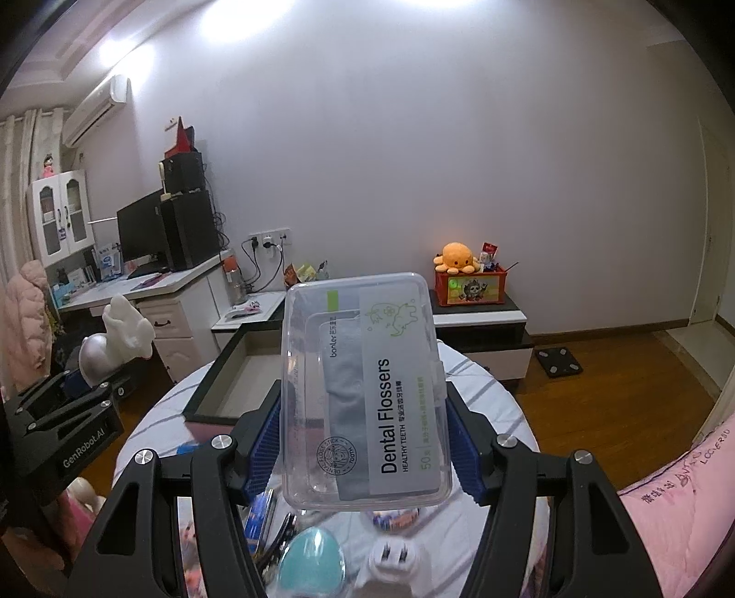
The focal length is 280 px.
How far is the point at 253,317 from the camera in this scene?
104.6cm

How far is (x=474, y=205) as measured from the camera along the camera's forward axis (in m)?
1.03

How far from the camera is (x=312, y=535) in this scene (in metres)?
0.15

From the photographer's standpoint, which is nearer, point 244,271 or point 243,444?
point 243,444

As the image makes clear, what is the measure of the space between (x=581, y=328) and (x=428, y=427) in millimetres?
1646

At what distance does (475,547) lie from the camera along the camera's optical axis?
13.7cm

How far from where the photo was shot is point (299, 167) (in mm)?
1009

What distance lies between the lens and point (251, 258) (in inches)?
47.03

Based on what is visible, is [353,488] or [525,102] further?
[525,102]

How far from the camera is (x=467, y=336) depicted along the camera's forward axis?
3.149ft

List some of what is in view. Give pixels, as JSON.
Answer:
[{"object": "white plug", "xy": [391, 561]}, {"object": "teal egg-shaped case", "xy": [310, 561]}]

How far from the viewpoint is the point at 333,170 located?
3.324ft

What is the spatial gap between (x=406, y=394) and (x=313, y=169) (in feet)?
3.69

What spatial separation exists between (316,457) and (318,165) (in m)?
1.13

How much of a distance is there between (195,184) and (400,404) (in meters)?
1.24

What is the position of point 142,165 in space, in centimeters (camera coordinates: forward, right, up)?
(97.4, -113.3, 77.4)

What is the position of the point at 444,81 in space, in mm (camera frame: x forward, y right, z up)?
(806, 330, 935)

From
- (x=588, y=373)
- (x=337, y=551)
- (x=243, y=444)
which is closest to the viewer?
(x=243, y=444)
